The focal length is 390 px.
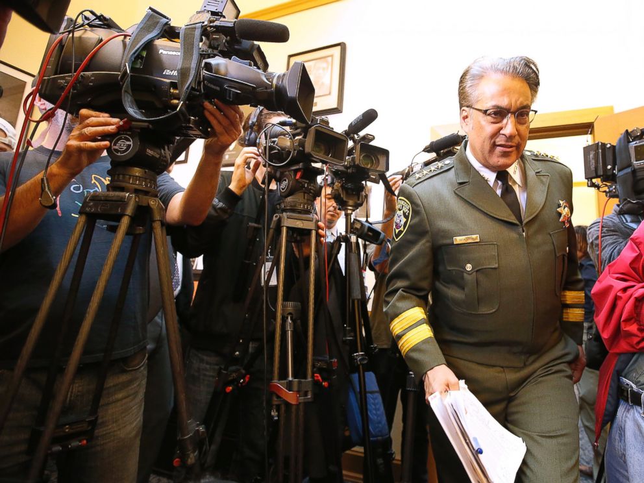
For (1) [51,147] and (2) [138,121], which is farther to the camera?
(1) [51,147]

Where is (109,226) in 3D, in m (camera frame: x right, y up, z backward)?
(-0.46, 0.03, -0.84)

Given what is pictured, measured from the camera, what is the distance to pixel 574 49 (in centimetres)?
234

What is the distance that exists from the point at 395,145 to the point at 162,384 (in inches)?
78.9

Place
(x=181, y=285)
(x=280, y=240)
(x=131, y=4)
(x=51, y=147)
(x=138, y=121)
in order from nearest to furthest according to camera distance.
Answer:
(x=138, y=121)
(x=51, y=147)
(x=280, y=240)
(x=181, y=285)
(x=131, y=4)

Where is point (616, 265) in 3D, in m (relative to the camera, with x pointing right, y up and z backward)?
(0.86, -0.07, -1.13)

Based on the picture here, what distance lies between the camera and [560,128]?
2332 mm

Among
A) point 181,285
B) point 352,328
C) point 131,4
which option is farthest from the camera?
point 131,4

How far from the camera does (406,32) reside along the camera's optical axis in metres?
2.77

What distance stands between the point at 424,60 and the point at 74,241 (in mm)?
2614

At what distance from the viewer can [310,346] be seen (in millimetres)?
1094

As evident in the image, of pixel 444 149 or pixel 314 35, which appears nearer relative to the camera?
pixel 444 149

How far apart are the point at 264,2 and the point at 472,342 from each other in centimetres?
343

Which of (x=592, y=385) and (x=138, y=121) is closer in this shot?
(x=138, y=121)

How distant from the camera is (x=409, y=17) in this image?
2779mm

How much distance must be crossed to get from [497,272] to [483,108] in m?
0.47

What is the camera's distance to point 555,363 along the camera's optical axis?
1.04m

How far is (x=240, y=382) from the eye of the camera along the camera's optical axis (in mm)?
1233

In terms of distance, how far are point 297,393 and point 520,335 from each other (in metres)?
0.61

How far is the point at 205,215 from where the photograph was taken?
112 cm

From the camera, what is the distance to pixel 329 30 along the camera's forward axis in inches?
120

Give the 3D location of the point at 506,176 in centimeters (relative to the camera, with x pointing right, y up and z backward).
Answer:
(55, 19, -115)

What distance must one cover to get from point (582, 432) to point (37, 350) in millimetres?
3271
